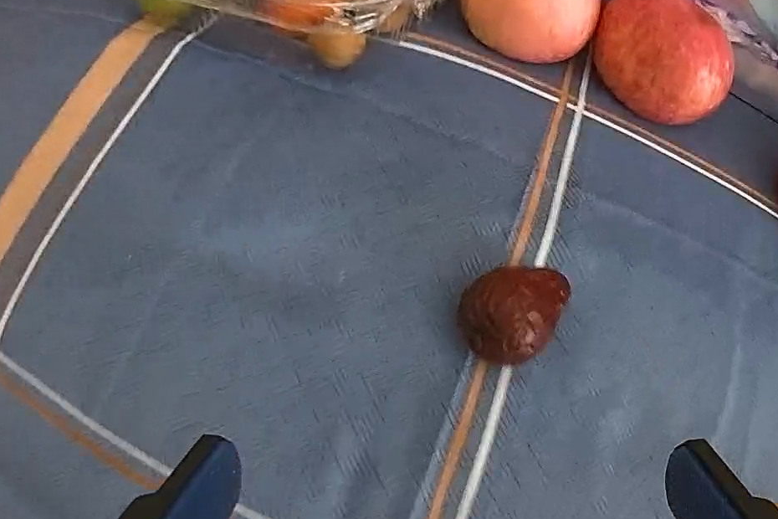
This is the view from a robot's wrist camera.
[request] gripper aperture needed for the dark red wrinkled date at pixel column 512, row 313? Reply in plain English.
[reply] It measures about 3.7 cm.
